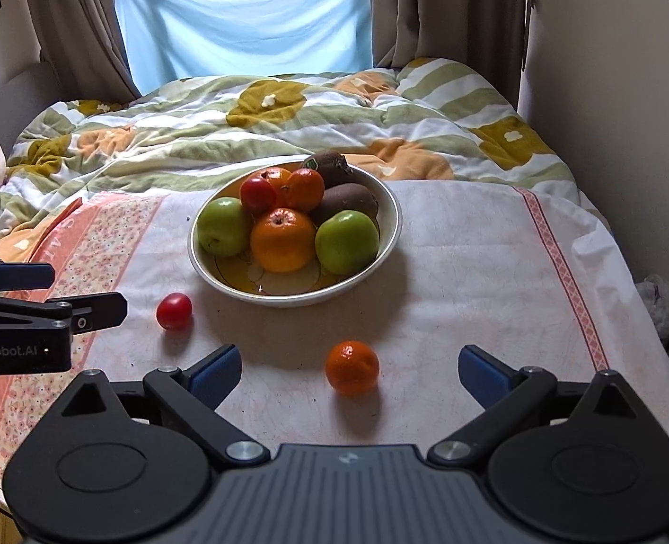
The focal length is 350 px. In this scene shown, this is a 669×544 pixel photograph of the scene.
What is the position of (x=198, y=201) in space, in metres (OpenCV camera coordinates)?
(-0.166, -0.085, 0.404)

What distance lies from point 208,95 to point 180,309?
1.046 m

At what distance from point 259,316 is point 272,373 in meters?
0.054

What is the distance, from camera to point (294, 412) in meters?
0.231

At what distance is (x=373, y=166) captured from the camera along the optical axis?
0.723m

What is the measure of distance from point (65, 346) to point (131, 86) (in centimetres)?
170.8

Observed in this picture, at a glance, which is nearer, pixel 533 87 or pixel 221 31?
pixel 533 87

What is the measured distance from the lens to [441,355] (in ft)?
0.826

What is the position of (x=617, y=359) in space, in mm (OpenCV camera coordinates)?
(239, 76, 221)

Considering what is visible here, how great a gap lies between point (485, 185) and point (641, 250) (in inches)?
24.46

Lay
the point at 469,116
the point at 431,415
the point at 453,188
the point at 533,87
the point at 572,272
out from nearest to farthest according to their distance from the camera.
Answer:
the point at 431,415
the point at 572,272
the point at 453,188
the point at 469,116
the point at 533,87

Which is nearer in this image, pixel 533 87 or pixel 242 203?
pixel 242 203

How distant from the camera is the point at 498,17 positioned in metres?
0.968

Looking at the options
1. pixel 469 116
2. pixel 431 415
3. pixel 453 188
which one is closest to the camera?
pixel 431 415

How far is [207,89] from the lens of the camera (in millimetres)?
1064

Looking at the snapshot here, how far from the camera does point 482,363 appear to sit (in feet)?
0.364

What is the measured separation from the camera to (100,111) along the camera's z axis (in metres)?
1.158

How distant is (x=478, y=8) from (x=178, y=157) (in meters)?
1.166

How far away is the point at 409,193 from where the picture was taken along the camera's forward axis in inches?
15.22

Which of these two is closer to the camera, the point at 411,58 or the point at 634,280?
the point at 634,280

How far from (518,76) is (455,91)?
459 mm

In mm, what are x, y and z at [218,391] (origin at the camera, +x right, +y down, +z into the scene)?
(-39, 40, 109)

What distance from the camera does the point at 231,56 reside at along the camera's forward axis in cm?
130.9
